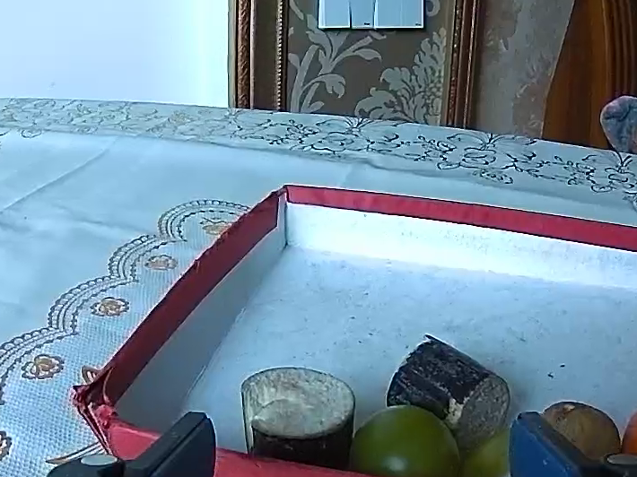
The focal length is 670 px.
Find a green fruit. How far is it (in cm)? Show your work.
Pixel: (403, 442)
Opposite edges: (354, 436), (458, 449)
Apparent size = √((458 − 354)² + (449 − 436)²) = 105 px
Actual size ≈ 3.1 cm
Distance = focal length × actual size / apparent size = 670 × 3.1 / 105 = 19.8 cm
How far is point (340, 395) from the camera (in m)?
0.20
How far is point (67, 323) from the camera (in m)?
0.29
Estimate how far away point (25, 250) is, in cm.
35.1
